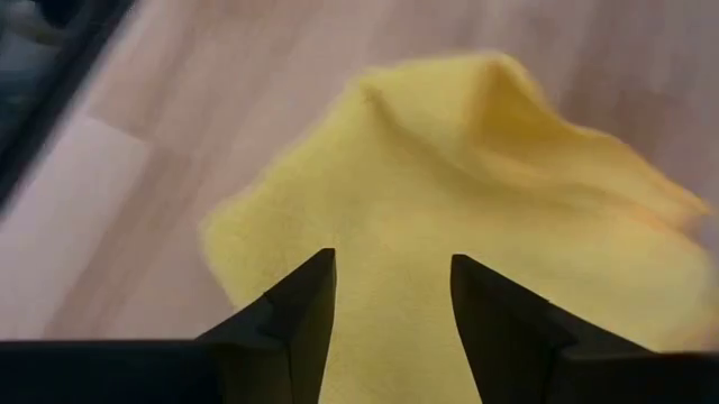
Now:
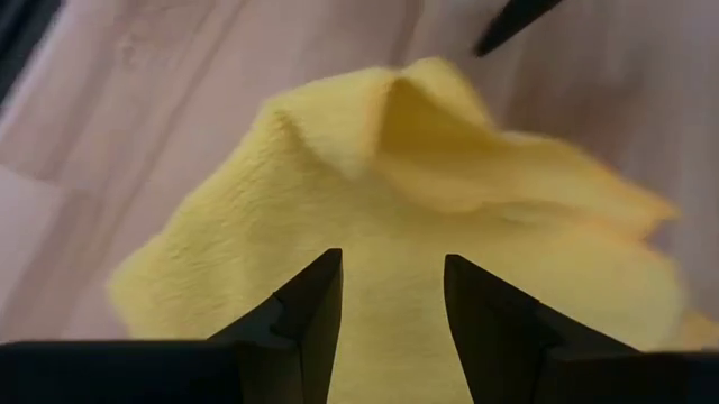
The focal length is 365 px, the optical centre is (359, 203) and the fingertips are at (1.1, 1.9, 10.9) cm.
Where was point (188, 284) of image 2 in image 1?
[273, 234]
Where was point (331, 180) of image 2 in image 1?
[414, 154]
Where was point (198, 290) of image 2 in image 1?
[281, 240]
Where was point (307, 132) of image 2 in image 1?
[396, 110]
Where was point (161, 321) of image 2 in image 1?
[245, 267]
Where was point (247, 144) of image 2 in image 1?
[336, 114]
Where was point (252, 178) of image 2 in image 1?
[340, 147]
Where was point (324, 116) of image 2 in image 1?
[416, 96]
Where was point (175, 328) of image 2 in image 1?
[256, 275]
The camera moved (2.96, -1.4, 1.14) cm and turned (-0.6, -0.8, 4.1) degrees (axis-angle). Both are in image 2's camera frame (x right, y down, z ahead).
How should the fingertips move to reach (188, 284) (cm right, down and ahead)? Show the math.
In image 1: (273, 234)
Lens distortion: small
With the camera's turn undone = (273, 234) rotated by (0.6, 0.8, -4.1) degrees = (281, 236)
Parallax in x = 281 - 188 = 93 px
Pixels from centre = 281 - 359 = -78 px
Depth = (focal length · move right - pixels from centre · move ahead) / parallax = (365 · 2.96 - (-78) · 1.14) / 93 = (1080.4 - (-88.92)) / 93 = 1169.32 / 93 = 12.6 cm
Right of the camera = (x - centre x) · depth / focal length = (188 - 359) · 12.6 / 365 = -5.9 cm
Down from the camera = (y - centre y) · depth / focal length = (284 - 203) · 12.6 / 365 = 2.8 cm
Offset = (right, down, depth) - fingertips = (-5.9, 2.8, 12.6) - (1.1, 1.9, 10.9) = (-7.0, 0.9, 1.7) cm
Would the fingertips close on that exact spot? no
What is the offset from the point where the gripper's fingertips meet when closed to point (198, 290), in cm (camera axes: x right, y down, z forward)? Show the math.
In image 1: (281, 240)
Lens distortion: small
With the camera's turn undone = (281, 240) rotated by (0.6, 0.8, -4.1) degrees = (289, 241)
Parallax in x = 289 - 198 = 91 px
Pixels from centre = 289 - 359 = -70 px
Depth = (focal length · move right - pixels from centre · move ahead) / parallax = (365 · 2.96 - (-70) · 1.14) / 91 = (1080.4 - (-79.8)) / 91 = 1160.2 / 91 = 12.7 cm
Right of the camera = (x - centre x) · depth / focal length = (198 - 359) · 12.7 / 365 = -5.6 cm
Down from the camera = (y - centre y) · depth / focal length = (290 - 203) · 12.7 / 365 = 3.0 cm
Offset = (right, down, depth) - fingertips = (-5.6, 3.0, 12.7) - (1.1, 1.9, 10.9) = (-6.7, 1.1, 1.8) cm
Would the fingertips close on that exact spot? no
